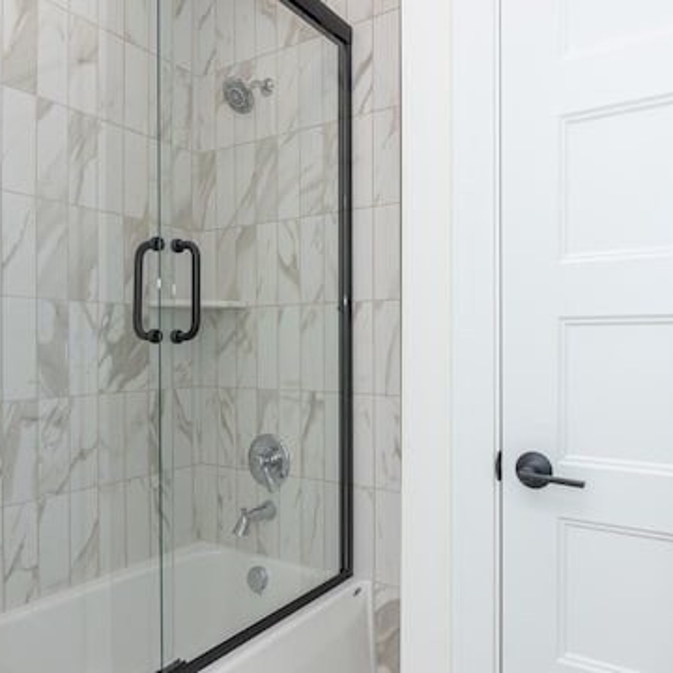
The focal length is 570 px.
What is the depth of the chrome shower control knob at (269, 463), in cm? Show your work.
Edge pixels: (269, 433), (269, 493)
Real span ≈ 17.1 cm
Span in pixels = 493 − 433 = 60 px
Distance = focal length × real span ÷ span in pixels = 570 × 17.1 ÷ 60 = 162.4 cm
